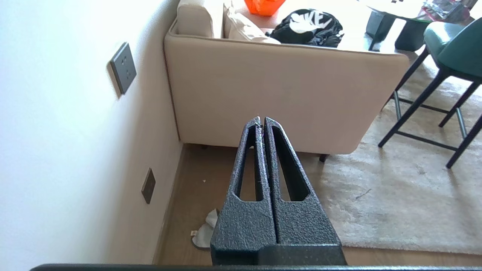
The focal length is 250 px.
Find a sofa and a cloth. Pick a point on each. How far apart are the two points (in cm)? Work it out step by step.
Sofa: at (279, 94), depth ~ 93.6 cm
Cloth: at (206, 230), depth ~ 101.7 cm
Gap across the image ~ 62.1 cm
Depth gap = 101.7 - 93.6 = 8.1 cm
Distance = sqrt(gap across the image**2 + depth gap**2) = sqrt(62.1**2 + 8.1**2) = 62.6 cm
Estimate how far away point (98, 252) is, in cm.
50.0
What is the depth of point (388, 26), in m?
2.29
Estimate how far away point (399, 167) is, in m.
1.36
